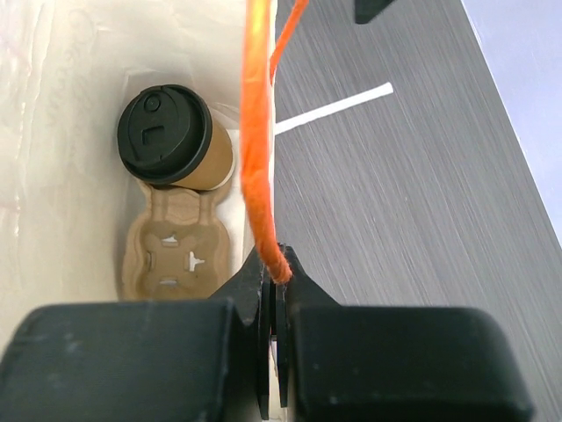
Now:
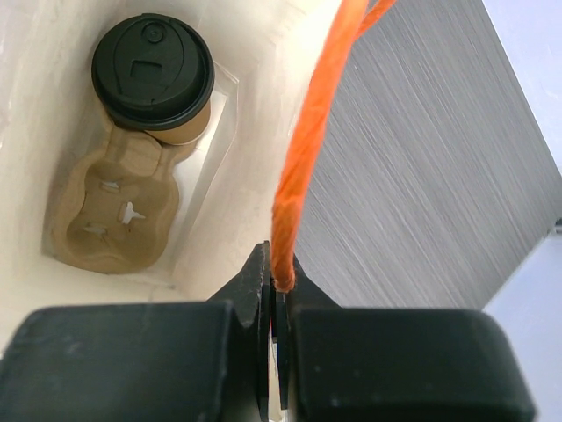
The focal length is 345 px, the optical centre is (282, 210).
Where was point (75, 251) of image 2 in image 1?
hidden
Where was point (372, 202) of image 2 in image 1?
hidden
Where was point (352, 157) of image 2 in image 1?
[390, 280]
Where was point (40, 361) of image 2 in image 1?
on the gripper
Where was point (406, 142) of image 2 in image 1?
[443, 276]
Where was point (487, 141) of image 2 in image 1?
[523, 292]
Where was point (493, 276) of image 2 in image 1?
out of view
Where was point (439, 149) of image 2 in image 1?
[474, 289]
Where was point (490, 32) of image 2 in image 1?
[532, 192]
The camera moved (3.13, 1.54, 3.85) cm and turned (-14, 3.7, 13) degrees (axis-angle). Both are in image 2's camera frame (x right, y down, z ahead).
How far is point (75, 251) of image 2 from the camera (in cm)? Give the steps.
Same point in image 1: hidden, so can't triangulate
Depth by eye ≈ 26.1 cm
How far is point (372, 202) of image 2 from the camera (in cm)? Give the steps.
Same point in image 1: hidden, so can't triangulate
Depth by eye ≈ 46.3 cm
